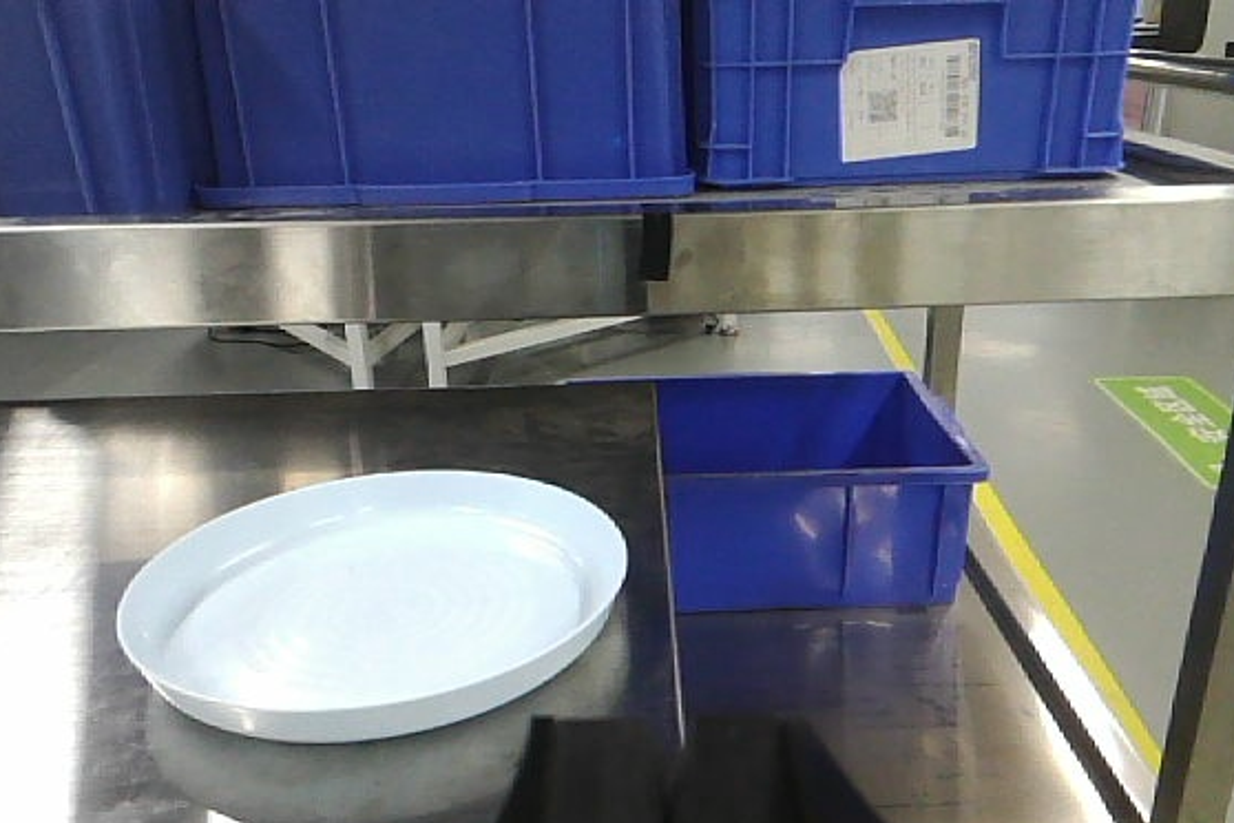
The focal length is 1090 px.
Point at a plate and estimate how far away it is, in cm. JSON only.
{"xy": [370, 607], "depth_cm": 40.7}
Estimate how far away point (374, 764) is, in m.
0.33
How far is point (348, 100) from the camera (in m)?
0.71
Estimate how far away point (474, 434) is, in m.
0.59
